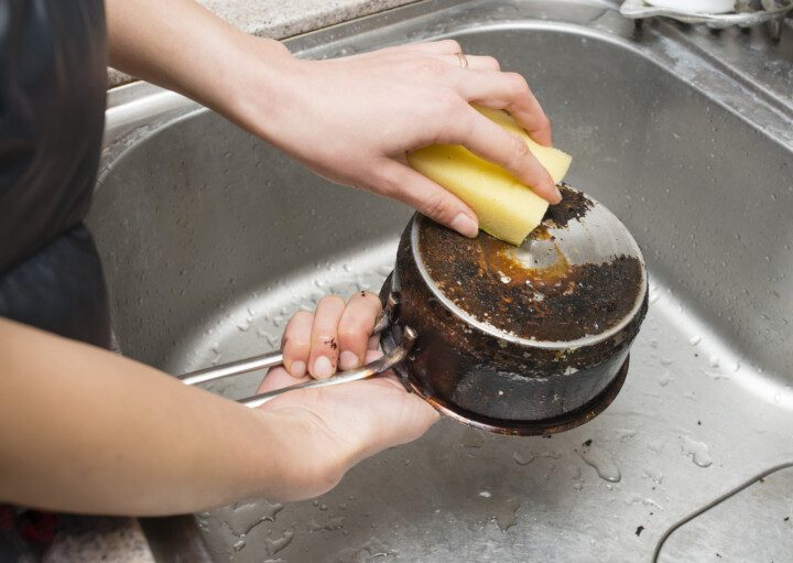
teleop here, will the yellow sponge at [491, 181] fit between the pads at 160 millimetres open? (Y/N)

Y.

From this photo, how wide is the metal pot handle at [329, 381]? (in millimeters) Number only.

27

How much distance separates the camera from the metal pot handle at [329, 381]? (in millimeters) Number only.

695

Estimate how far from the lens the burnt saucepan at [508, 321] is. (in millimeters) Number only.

650

